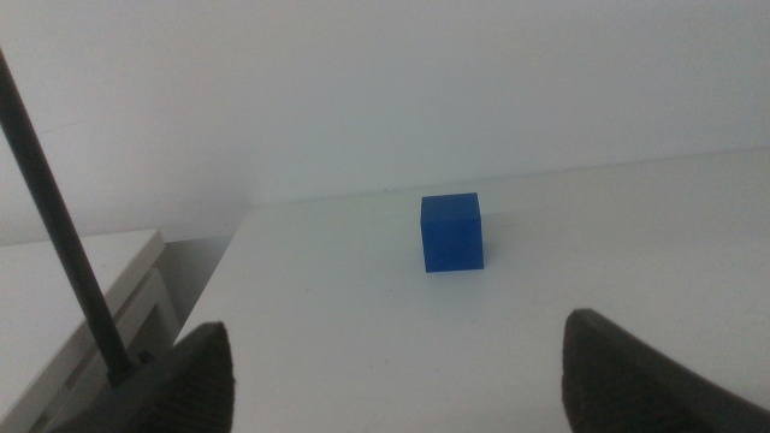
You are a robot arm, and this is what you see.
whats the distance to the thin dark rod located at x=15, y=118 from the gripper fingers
38.9 cm
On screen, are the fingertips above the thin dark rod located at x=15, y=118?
no
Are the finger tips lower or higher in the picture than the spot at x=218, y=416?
higher
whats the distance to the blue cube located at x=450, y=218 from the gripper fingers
33.4 cm
